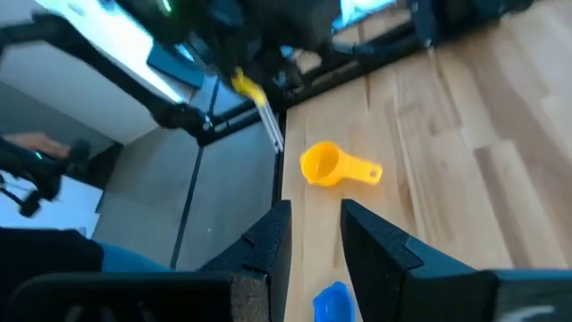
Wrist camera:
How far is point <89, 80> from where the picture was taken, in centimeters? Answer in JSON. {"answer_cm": 274.4}
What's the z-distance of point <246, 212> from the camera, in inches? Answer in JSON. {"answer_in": 71.5}
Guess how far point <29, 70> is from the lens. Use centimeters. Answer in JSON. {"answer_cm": 260.1}
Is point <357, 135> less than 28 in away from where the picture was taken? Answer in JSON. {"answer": true}
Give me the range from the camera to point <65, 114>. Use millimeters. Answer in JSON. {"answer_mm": 3063}
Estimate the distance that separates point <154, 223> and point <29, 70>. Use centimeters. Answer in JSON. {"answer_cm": 183.6}
